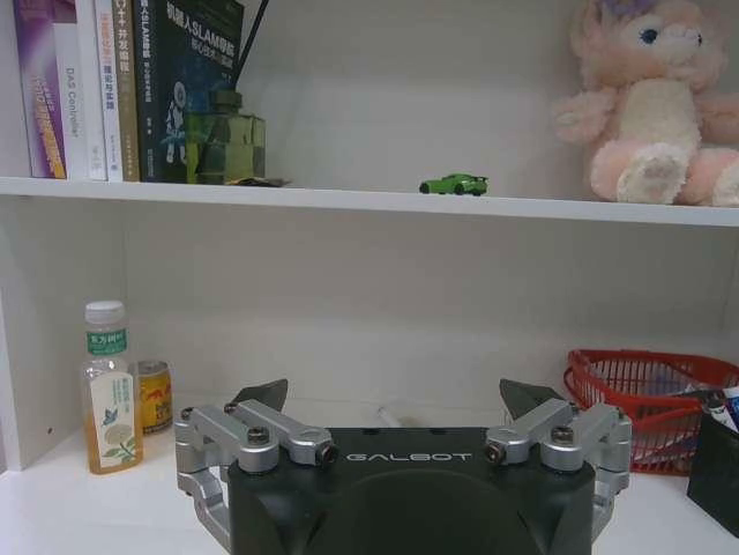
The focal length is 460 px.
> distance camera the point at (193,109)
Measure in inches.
22.7
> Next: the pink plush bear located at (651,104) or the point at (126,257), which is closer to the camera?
pink plush bear located at (651,104)
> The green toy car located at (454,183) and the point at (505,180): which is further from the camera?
point at (505,180)
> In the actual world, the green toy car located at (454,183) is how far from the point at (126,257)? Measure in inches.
21.4
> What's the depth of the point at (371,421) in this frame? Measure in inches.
28.0
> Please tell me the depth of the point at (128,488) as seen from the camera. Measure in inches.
20.5
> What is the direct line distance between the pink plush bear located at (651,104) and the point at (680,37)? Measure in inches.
3.1
